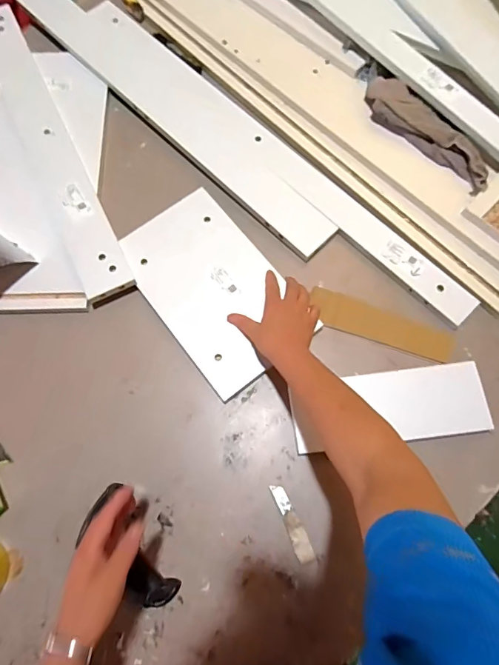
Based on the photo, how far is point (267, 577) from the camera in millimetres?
554

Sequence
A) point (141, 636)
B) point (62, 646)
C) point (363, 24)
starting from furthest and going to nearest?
1. point (363, 24)
2. point (141, 636)
3. point (62, 646)

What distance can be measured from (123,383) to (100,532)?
0.780 ft

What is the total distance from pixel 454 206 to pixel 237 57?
47.1cm

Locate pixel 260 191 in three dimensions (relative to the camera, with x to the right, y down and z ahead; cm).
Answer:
(1.8, -23.6, 72.0)

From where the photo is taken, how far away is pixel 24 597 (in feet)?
1.808

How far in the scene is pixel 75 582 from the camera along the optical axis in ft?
1.333

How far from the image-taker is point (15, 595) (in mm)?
551

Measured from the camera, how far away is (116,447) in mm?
611

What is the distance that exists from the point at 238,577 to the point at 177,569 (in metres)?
0.080

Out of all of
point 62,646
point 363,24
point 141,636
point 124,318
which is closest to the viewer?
point 62,646

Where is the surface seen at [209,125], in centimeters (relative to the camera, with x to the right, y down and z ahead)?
(-7.1, -36.6, 76.0)

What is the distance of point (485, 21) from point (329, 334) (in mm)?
622

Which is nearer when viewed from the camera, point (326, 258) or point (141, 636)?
point (141, 636)

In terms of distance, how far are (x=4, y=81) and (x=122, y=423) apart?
0.660 m

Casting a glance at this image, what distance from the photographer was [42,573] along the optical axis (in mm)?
560

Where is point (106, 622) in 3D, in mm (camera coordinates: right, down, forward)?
(-129, 263, 390)

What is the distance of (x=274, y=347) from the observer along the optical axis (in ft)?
1.914

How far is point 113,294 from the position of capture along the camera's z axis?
657 millimetres

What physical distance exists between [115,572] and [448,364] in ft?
1.667

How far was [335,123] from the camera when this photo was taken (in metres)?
0.750

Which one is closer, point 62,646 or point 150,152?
point 62,646

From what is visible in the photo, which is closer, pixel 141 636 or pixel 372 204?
pixel 141 636
